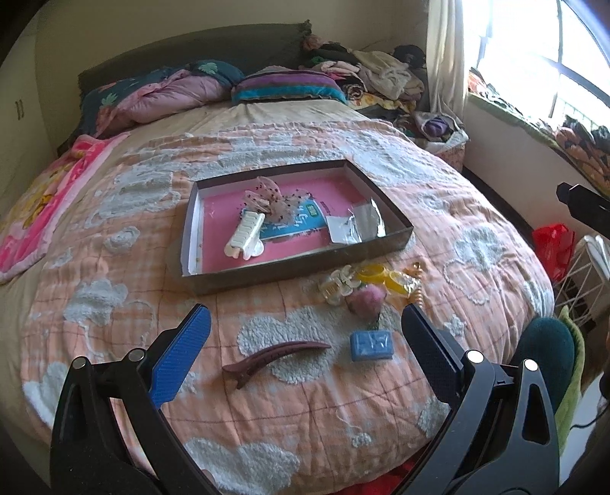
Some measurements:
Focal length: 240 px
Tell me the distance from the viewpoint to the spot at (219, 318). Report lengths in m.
0.241
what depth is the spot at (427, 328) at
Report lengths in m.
0.081
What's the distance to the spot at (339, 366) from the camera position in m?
0.216
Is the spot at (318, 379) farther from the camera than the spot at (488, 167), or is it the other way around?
spot at (488, 167)
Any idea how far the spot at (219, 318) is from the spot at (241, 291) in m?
0.043
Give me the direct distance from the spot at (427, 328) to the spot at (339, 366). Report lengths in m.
0.163
